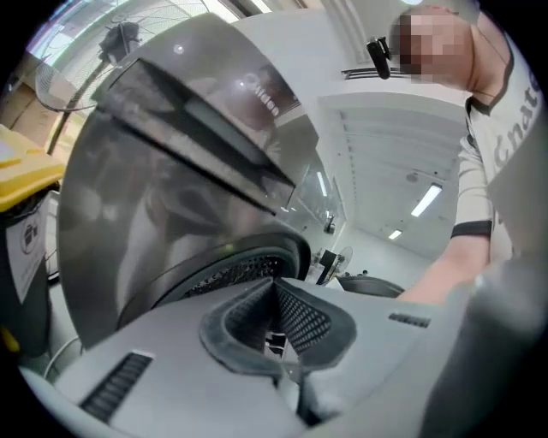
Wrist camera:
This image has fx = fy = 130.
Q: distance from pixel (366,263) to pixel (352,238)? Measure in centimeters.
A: 123.5cm
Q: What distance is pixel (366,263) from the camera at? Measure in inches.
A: 171.7in
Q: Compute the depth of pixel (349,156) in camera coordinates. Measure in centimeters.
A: 220.7cm
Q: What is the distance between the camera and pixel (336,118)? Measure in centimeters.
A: 150.4cm
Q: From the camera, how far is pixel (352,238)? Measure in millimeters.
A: 5014mm
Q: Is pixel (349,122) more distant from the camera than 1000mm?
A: yes
